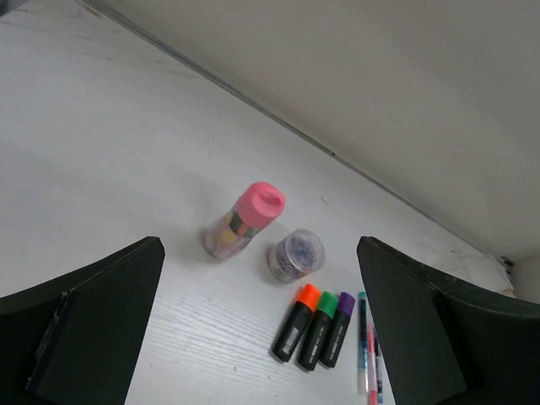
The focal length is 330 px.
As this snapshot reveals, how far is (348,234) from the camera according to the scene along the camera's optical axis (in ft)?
1.846

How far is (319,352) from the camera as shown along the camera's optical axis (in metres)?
0.406

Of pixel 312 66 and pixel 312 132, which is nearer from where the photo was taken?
pixel 312 66

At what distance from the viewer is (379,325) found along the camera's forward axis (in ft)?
0.416

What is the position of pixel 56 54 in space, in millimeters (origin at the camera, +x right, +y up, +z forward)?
(-280, 199, 424)

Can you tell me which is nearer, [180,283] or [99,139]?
[180,283]

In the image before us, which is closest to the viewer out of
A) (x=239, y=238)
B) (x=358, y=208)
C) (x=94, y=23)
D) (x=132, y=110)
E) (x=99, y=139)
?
(x=239, y=238)

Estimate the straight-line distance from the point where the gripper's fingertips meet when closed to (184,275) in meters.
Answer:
0.250

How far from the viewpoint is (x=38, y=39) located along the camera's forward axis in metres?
0.421

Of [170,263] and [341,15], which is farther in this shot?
[341,15]

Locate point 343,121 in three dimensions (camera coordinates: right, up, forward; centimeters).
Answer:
(13.1, 15.9, 60.6)

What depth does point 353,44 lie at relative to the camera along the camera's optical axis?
1.621 feet

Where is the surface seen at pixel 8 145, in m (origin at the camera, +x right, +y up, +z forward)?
(-0.274, 0.064, 0.339)

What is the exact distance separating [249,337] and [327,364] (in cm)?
11.0

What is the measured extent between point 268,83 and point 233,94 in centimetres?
6.6

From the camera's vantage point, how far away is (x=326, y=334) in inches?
16.60

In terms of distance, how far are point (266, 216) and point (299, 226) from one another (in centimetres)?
19.6

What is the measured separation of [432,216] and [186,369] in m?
0.639

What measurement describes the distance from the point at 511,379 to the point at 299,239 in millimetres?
363

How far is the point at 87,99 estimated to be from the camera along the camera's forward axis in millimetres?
415

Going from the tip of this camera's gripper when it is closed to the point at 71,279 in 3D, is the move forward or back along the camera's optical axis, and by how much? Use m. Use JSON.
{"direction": "back", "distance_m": 0.058}

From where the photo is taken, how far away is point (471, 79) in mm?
504

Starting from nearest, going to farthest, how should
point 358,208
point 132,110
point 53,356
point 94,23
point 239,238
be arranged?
point 53,356, point 239,238, point 132,110, point 94,23, point 358,208

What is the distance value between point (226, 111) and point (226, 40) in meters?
0.110

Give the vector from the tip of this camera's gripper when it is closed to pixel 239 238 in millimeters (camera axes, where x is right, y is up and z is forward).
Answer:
(-30, -17, 208)

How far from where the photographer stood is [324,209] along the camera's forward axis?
0.561 m

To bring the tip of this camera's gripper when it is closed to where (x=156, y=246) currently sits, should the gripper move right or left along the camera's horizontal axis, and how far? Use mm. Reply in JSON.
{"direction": "left", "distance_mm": 44}
